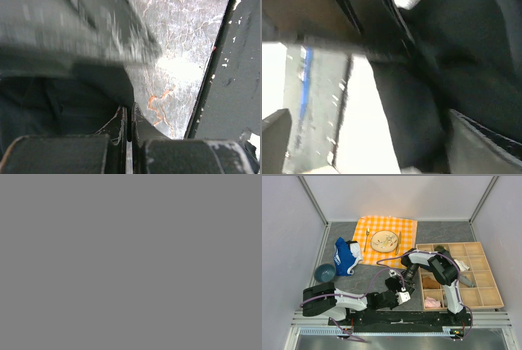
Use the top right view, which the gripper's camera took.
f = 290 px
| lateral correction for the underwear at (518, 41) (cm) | 6 right |
